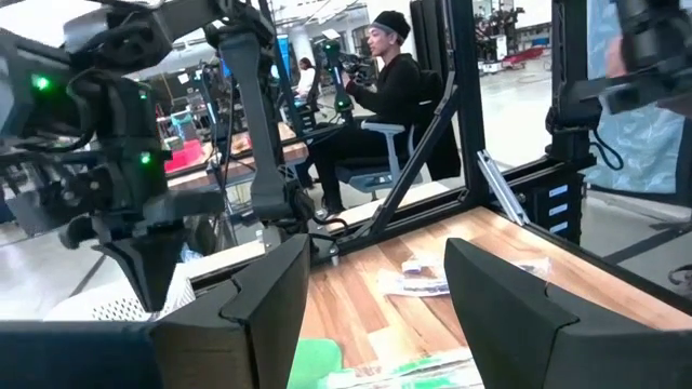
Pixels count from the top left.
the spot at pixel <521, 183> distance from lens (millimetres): 693
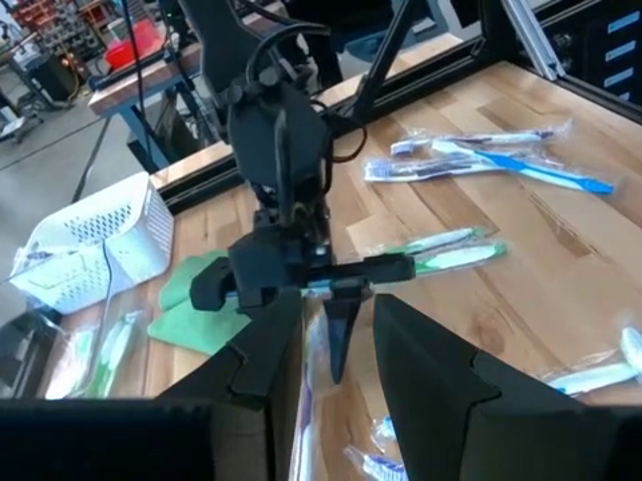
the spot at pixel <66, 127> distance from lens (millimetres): 4604
